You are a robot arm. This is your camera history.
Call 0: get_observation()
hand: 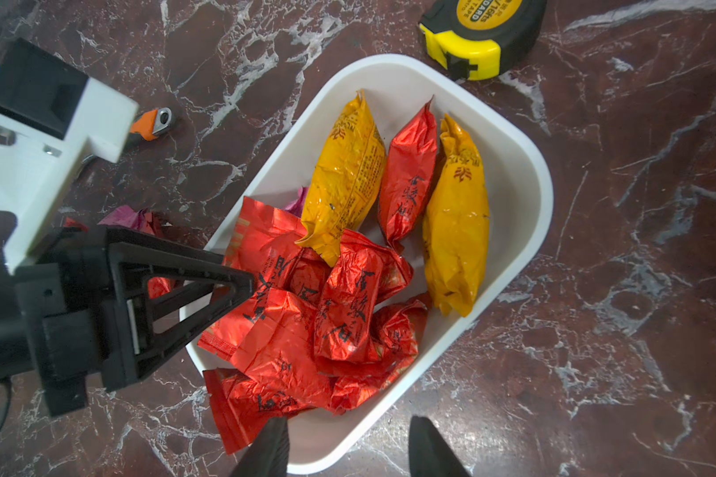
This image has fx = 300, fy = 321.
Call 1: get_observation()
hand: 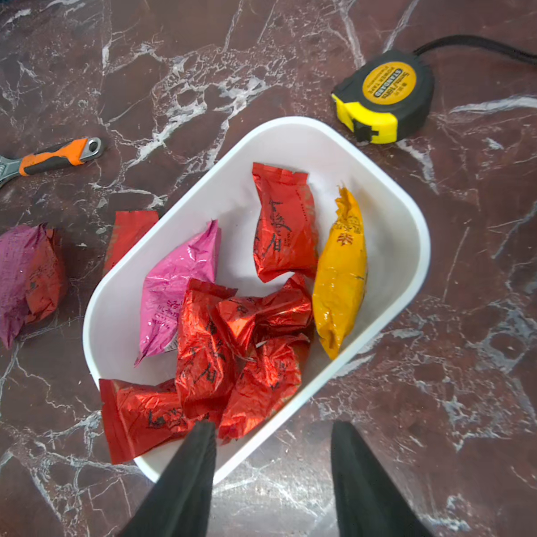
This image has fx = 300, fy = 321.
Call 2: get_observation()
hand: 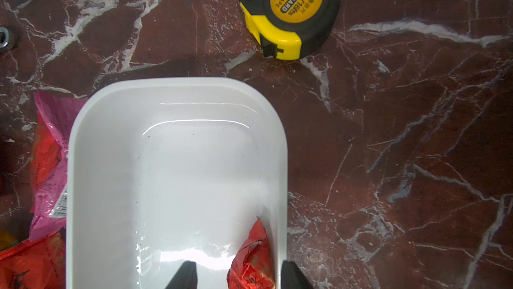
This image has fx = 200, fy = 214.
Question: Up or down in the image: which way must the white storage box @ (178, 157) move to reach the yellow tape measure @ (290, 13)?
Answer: up

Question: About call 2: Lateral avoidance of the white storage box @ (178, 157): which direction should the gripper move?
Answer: right

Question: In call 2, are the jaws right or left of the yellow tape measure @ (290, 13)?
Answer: left

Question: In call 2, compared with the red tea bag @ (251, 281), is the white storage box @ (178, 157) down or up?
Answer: up

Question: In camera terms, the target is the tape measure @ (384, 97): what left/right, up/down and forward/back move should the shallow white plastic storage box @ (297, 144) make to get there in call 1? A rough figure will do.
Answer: 0.07 m right; 0.04 m up; 0.00 m forward

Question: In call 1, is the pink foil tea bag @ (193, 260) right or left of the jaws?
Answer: left

